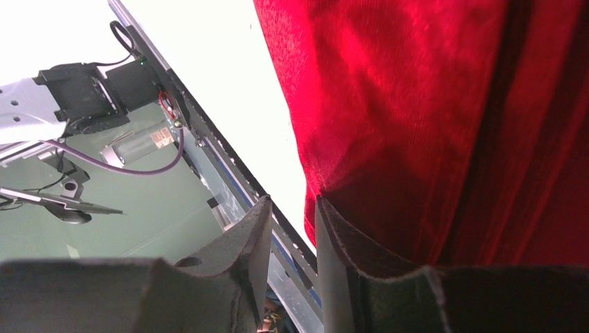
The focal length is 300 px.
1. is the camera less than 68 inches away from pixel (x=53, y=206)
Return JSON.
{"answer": true}
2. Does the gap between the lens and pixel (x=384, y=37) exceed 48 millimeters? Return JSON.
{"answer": true}
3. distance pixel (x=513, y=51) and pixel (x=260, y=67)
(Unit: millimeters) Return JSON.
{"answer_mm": 107}
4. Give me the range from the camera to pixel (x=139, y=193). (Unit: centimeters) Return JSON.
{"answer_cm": 111.3}
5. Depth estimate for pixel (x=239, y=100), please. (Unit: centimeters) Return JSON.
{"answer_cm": 19.0}
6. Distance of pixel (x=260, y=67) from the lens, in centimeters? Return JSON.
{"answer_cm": 13.7}
